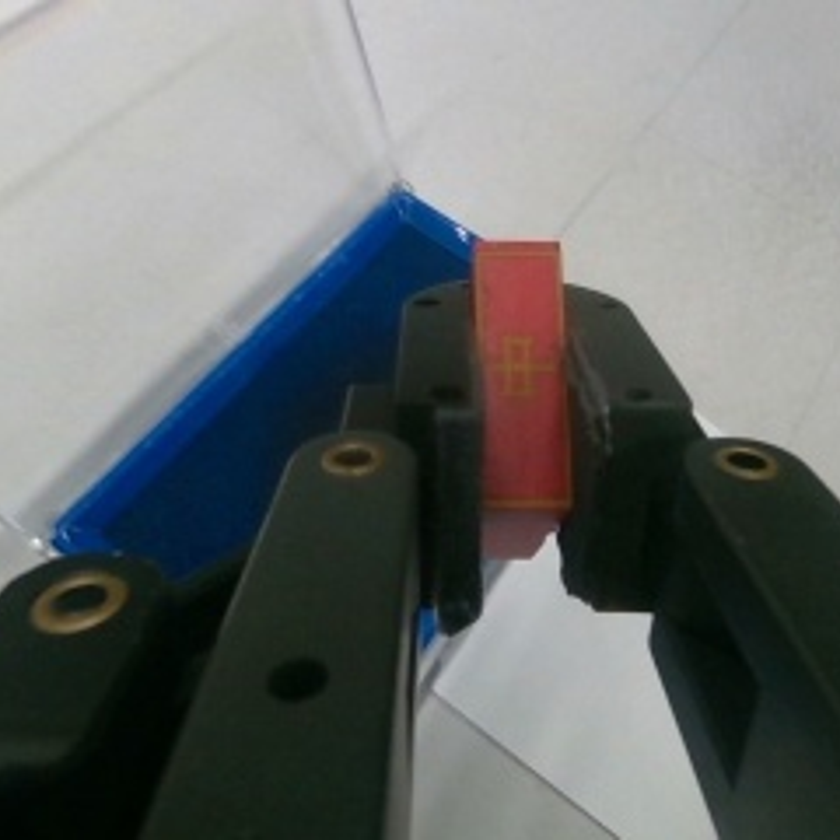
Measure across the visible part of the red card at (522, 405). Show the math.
Real size: about 3.8 cm
Edge pixels: (515, 241), (528, 510)
Size in the image = sqrt((528 - 515)^2 + (510 - 241)^2) = 269 px
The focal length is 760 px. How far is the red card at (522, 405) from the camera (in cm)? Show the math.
Depth = focal length * real size / size in the image = 760 * 3.8 / 269 = 10.7 cm
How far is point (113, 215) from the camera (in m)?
0.227
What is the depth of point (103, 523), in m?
0.170
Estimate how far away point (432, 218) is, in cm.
21.8
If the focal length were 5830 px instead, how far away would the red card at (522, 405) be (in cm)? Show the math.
Depth = focal length * real size / size in the image = 5830 * 3.8 / 269 = 82.4 cm
